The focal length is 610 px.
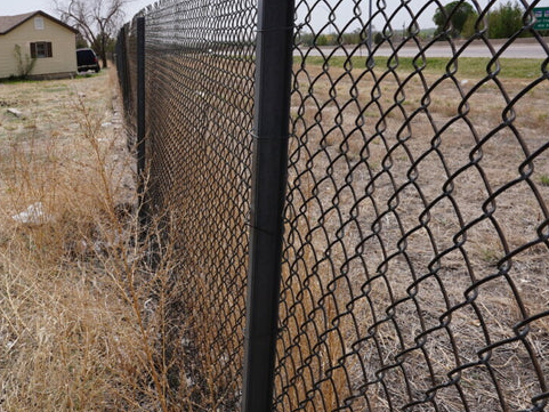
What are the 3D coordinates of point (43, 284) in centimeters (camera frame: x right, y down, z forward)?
(-134, 46, 338)

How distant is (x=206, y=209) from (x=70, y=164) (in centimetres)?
315

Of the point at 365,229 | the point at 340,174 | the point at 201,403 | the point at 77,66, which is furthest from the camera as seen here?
the point at 77,66

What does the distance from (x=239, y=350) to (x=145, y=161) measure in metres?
3.62

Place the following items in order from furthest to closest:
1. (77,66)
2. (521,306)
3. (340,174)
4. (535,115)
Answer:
(77,66), (535,115), (340,174), (521,306)

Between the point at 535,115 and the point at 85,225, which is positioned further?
the point at 535,115

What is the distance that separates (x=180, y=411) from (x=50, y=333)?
27.8 inches

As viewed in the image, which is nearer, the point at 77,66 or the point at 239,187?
the point at 239,187

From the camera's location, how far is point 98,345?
9.62ft

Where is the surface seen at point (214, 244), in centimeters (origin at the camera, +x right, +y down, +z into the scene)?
(-29, 18, 290)

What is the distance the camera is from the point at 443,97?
53.2ft

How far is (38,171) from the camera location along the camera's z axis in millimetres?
5502

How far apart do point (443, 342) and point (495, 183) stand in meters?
3.54

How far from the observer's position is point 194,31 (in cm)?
337

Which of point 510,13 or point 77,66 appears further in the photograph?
point 77,66

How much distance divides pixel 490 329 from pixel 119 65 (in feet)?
34.8

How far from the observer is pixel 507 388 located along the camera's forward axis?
3.15 metres

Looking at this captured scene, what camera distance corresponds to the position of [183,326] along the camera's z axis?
346 centimetres

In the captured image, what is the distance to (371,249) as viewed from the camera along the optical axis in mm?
4870

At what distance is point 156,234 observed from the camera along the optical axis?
14.1 ft

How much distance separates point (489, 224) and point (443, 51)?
28.0m

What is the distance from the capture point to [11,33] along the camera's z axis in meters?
33.7

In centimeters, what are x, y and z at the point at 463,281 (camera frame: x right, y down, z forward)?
(122, 49, 444)
